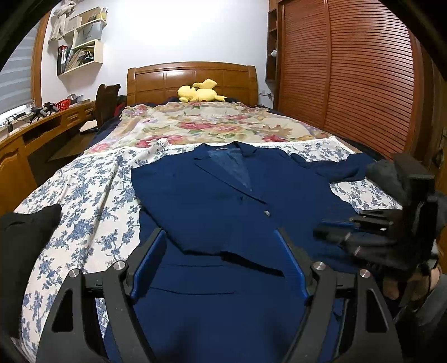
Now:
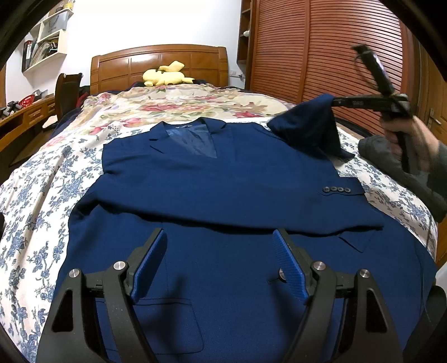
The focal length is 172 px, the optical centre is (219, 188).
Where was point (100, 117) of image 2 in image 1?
[143, 130]
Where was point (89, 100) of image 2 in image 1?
[127, 110]
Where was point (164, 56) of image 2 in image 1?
[197, 73]
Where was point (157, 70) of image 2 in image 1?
[191, 86]
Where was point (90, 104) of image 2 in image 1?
[128, 114]
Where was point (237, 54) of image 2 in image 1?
[265, 73]
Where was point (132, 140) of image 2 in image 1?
[179, 157]
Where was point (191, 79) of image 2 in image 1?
[223, 98]
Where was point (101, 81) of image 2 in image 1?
[137, 92]
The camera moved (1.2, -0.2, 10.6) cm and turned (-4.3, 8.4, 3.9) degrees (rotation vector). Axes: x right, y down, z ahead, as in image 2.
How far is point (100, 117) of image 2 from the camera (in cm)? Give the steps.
Same point in image 1: (143, 130)
Lens distortion: too large to triangulate
Depth ~ 59.7 cm
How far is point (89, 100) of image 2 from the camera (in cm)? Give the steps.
Same point in image 1: (127, 110)
Lens distortion: too large to triangulate
Depth ~ 88.6 cm
